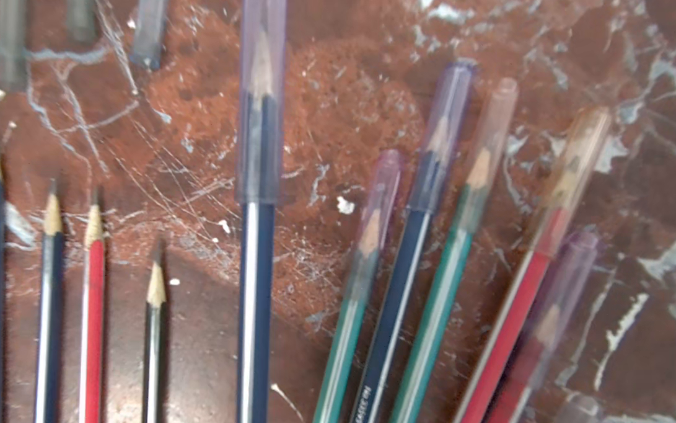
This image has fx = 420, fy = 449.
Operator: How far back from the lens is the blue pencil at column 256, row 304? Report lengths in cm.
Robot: Approx. 8.9cm.
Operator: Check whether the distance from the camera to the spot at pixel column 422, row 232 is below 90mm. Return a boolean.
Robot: False
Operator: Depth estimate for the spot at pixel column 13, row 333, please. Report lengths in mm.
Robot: Approx. 130mm.
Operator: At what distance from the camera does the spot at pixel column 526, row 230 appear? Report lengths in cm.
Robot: Approx. 15.1cm.
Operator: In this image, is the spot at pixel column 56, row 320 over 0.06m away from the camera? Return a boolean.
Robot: True
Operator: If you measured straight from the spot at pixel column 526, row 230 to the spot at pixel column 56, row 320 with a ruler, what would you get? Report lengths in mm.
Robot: Approx. 161mm.
